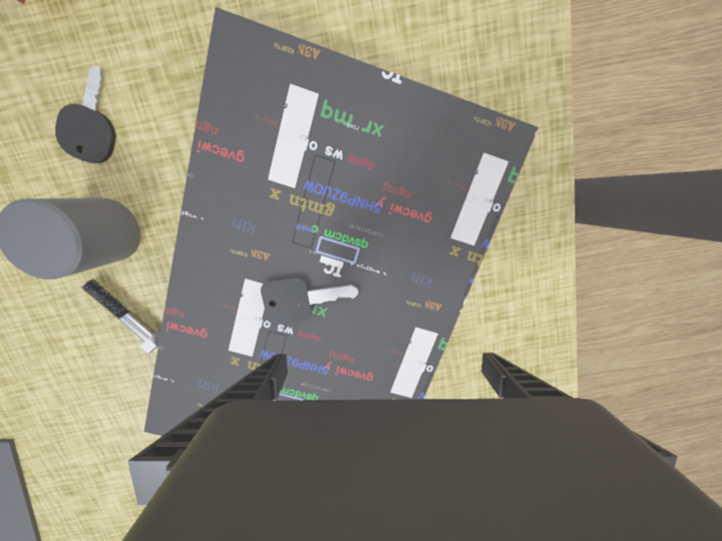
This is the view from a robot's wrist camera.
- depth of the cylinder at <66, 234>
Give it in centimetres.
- about 13.2 centimetres
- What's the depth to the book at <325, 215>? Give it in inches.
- about 6.2 inches
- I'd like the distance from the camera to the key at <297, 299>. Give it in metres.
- about 0.165 metres
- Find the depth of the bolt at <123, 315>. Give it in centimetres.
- about 17.6 centimetres
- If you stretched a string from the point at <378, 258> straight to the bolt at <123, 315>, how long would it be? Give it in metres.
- about 0.154 metres
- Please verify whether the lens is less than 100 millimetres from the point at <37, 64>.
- no
